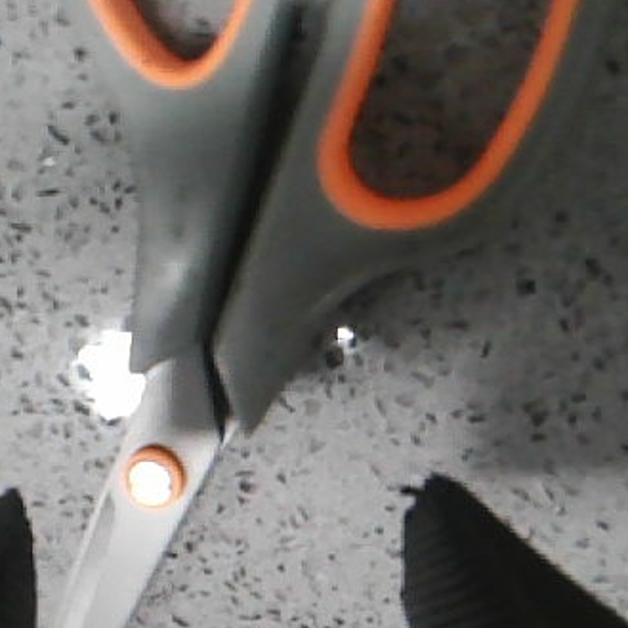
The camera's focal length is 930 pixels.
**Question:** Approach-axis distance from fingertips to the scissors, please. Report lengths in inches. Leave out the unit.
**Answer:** 1.1

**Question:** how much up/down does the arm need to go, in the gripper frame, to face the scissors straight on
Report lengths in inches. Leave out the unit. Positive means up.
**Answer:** 1.4

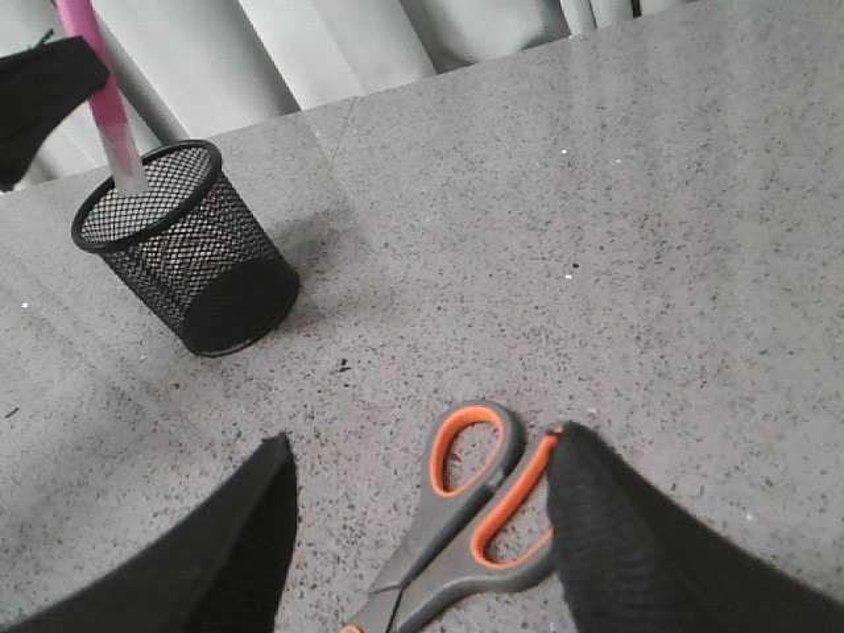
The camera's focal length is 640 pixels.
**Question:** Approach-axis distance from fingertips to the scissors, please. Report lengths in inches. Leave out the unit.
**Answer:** 3.7

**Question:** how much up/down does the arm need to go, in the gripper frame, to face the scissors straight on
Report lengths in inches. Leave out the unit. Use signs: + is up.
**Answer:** -4.1

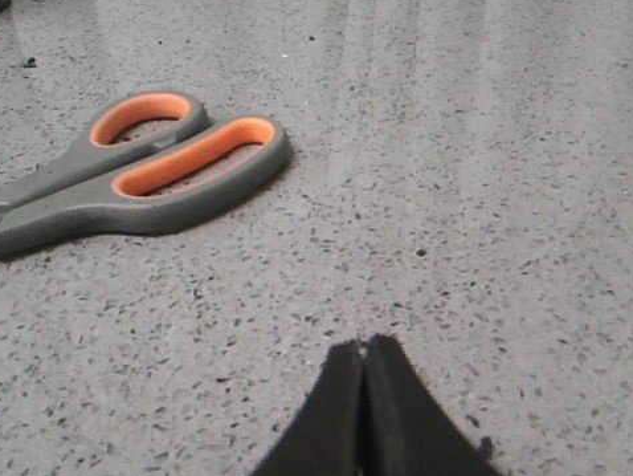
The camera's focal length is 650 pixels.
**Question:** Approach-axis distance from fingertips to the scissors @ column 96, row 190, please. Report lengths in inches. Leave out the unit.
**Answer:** 4.0

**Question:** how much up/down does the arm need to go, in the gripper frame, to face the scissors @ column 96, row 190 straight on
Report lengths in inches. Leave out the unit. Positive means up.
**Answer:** 0.2

